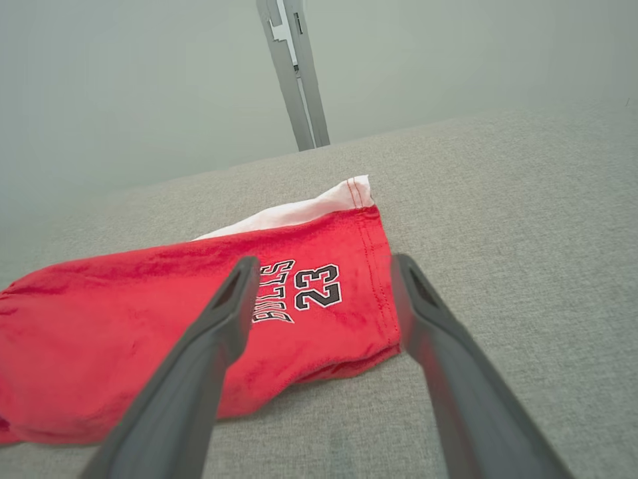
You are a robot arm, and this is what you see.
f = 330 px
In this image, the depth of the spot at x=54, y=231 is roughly 41.4 cm.
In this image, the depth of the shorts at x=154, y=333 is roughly 20.8 cm.
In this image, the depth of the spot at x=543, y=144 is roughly 31.7 cm.
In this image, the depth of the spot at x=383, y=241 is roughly 24.2 cm.
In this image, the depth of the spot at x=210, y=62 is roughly 63.7 cm.
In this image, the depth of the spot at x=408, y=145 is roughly 37.9 cm.
